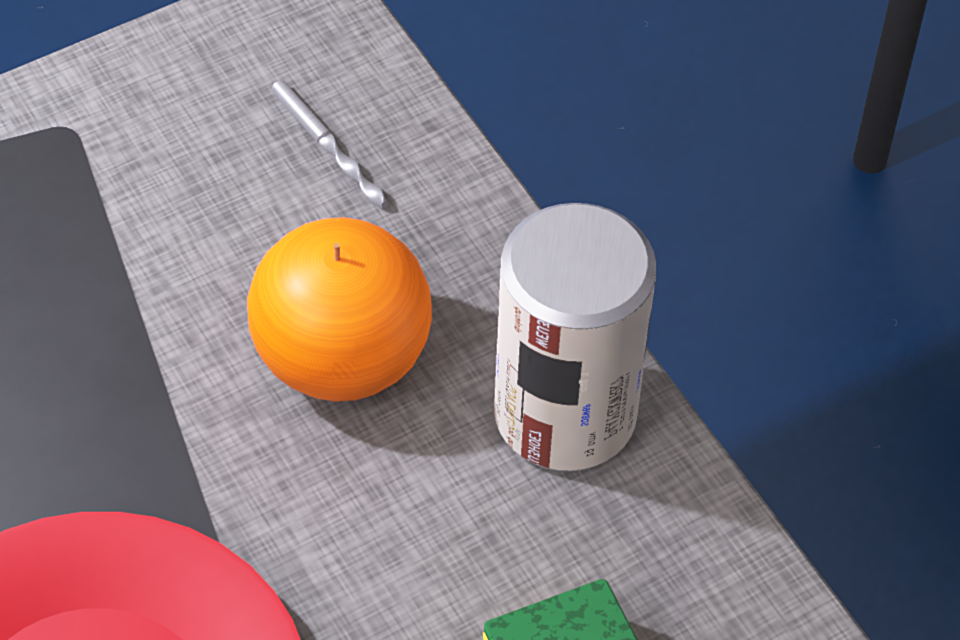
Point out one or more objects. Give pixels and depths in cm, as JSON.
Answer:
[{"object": "can", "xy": [572, 335], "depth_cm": 103.5}]

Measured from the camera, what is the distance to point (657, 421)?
1.145 metres

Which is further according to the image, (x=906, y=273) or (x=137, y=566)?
(x=906, y=273)

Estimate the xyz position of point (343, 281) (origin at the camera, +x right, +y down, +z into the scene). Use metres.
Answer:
(-0.060, -0.017, 1.093)

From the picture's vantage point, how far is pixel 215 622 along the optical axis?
1068 millimetres

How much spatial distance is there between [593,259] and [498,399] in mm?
103

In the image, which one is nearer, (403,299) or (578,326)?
(578,326)

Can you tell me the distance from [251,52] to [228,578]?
31.6cm

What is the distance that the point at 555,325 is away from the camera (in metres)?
1.031

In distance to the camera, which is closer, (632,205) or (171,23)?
(171,23)

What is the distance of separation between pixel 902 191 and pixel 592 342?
101.0 cm

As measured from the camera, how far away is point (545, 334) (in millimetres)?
1039

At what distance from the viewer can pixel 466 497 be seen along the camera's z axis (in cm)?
111.9

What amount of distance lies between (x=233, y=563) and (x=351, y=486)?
73 mm

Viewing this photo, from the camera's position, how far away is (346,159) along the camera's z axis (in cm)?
122.2

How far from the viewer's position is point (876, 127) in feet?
6.438

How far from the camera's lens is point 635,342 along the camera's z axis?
1.060m

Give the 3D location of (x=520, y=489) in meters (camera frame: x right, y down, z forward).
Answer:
(0.018, 0.077, 1.122)
